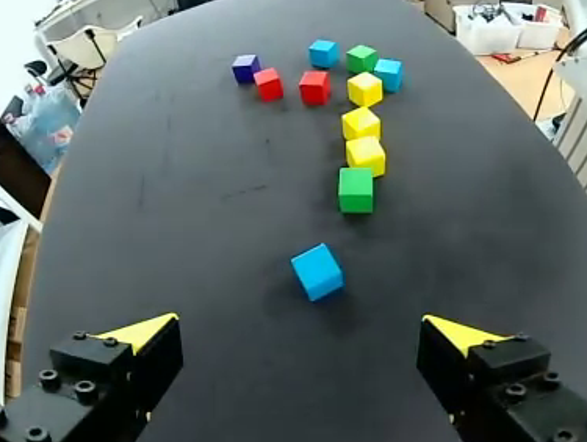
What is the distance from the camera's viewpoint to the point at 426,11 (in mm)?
1891

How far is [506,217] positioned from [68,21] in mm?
3891

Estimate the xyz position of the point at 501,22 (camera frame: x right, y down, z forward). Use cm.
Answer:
(128.3, -119.4, 145.1)

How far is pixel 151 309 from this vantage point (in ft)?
0.946

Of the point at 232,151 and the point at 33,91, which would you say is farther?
the point at 33,91

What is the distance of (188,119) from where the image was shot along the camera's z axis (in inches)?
16.95

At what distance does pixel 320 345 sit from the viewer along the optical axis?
0.247 m

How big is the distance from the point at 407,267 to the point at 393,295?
0.092ft

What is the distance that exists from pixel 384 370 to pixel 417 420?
49mm

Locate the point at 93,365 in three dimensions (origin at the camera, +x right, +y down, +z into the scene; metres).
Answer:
(-0.052, 0.039, 0.069)

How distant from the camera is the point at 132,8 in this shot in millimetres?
2482

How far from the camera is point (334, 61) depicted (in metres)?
0.434

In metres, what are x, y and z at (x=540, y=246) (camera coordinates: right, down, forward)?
(0.232, 0.028, 0.246)

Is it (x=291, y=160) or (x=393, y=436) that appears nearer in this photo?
(x=393, y=436)

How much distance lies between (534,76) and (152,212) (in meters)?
2.133

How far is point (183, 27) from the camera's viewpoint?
2.116 feet

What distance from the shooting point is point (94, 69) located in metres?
1.808

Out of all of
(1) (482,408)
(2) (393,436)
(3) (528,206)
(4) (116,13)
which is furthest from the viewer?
(4) (116,13)

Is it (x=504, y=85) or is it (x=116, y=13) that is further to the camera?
(x=116, y=13)

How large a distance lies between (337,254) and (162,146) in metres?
0.280

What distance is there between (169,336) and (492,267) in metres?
0.260

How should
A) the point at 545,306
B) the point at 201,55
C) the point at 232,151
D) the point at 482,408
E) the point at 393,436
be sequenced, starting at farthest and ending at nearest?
1. the point at 201,55
2. the point at 232,151
3. the point at 545,306
4. the point at 393,436
5. the point at 482,408

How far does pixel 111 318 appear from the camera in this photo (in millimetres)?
288
